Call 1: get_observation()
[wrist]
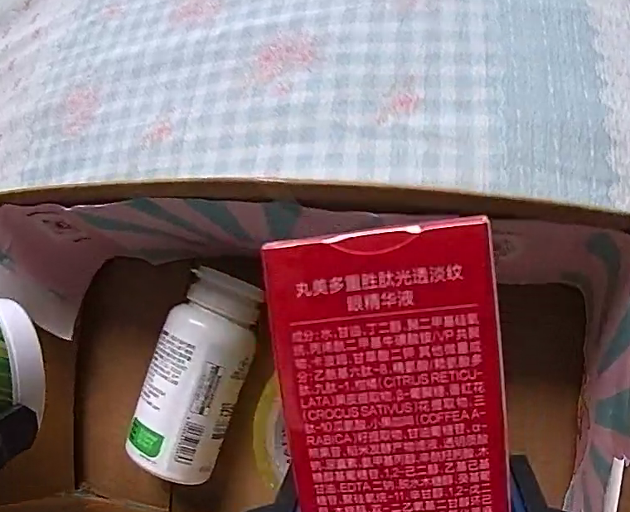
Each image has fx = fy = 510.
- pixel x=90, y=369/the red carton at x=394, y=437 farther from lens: Pixel x=90, y=369.
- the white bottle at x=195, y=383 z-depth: 9 in.
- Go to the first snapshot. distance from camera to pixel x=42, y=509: 9 in.
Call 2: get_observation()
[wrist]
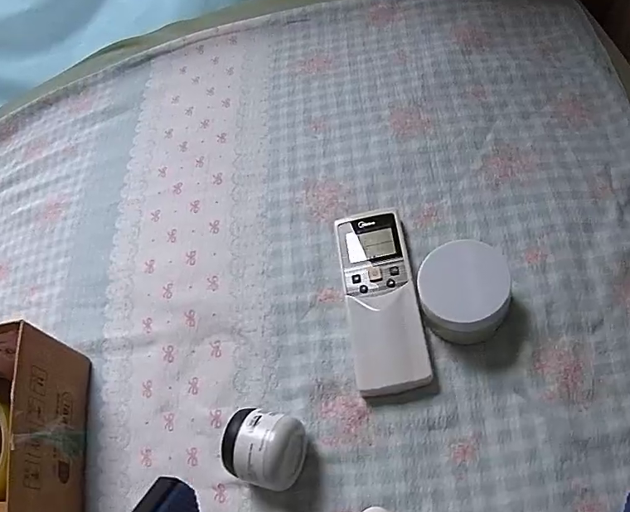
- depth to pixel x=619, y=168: 16 in.
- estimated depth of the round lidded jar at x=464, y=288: 14 in.
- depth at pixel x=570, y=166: 16 in.
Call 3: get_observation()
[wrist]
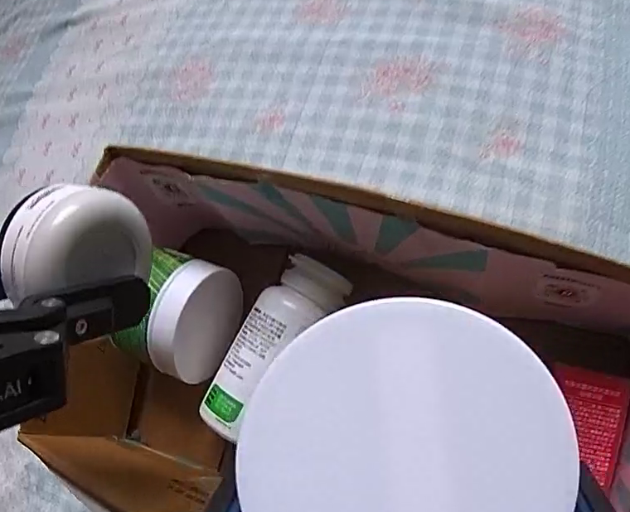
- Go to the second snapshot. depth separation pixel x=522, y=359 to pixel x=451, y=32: 8 in.
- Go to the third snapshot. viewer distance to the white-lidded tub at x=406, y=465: 3 in.
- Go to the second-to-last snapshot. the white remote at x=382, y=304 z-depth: 15 in.
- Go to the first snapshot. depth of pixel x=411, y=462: 3 in.
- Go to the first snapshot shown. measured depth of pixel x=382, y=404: 3 in.
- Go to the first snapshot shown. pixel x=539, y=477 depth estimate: 8 in.
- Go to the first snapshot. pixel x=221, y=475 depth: 10 in.
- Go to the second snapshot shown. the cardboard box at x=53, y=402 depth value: 15 in.
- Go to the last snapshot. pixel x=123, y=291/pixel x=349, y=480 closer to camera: Pixel x=349, y=480.
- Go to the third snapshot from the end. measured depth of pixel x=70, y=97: 15 in.
